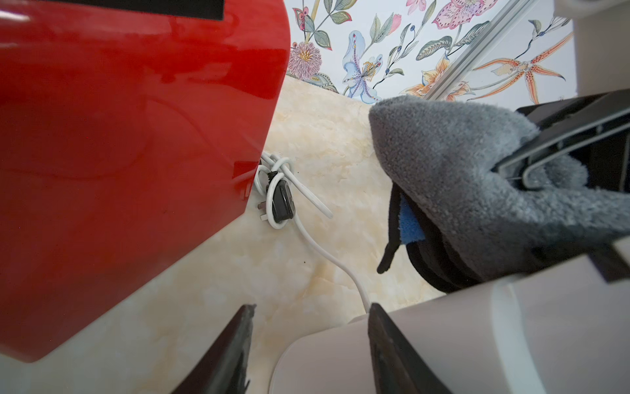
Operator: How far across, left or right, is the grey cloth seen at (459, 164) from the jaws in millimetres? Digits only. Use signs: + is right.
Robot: 62
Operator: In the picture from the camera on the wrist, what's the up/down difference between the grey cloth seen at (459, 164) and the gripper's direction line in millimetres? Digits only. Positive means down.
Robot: -56
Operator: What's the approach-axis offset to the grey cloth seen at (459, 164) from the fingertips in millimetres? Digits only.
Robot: 26
